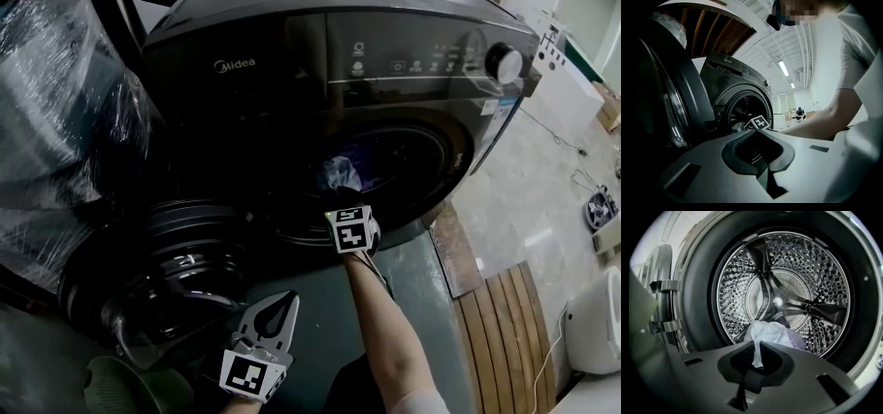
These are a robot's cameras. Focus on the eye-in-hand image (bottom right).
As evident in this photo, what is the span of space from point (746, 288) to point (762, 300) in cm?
16.5

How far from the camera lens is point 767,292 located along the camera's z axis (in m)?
0.472

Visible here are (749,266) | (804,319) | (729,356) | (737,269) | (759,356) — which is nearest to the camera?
(729,356)

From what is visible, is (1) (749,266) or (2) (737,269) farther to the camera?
(1) (749,266)

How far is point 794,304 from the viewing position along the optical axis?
42.6 cm

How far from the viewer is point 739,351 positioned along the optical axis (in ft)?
0.230

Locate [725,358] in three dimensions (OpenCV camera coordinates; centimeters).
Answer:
(-3.4, 5.0, 5.3)

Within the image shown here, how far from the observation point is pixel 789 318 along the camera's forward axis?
441 mm

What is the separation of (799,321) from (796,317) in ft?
0.125

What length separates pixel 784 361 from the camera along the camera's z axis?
5.0 cm

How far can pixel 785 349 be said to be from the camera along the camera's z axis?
0.073 metres

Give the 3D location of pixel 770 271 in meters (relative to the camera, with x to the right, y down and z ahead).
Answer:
(0.117, -0.329, 0.422)

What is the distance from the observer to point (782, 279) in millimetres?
419

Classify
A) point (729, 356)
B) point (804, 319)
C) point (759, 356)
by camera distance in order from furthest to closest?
1. point (804, 319)
2. point (759, 356)
3. point (729, 356)

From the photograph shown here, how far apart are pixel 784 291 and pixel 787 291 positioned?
0.022 m

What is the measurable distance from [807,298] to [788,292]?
160mm

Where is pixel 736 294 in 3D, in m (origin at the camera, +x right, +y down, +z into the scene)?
(-0.132, -0.116, 0.380)

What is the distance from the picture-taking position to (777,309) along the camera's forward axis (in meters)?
0.468

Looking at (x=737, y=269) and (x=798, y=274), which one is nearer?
(x=737, y=269)

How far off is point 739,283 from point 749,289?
13.4 centimetres

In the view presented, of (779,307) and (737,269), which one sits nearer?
(737,269)

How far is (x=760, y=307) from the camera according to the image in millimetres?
501

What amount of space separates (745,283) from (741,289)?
0.203ft
